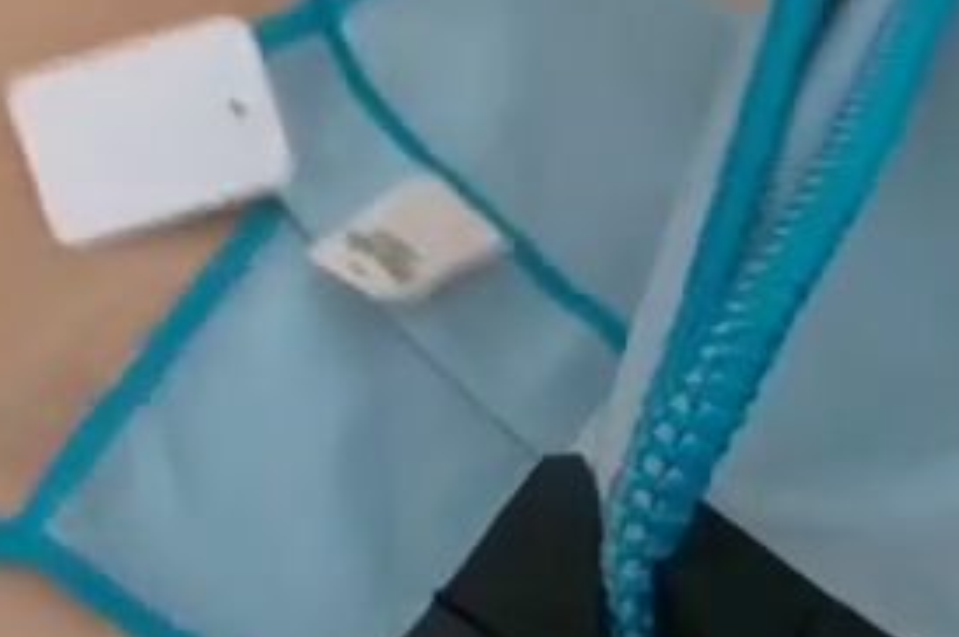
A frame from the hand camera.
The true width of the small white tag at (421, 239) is 0.030 m.
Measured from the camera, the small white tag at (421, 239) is 0.240 m away.
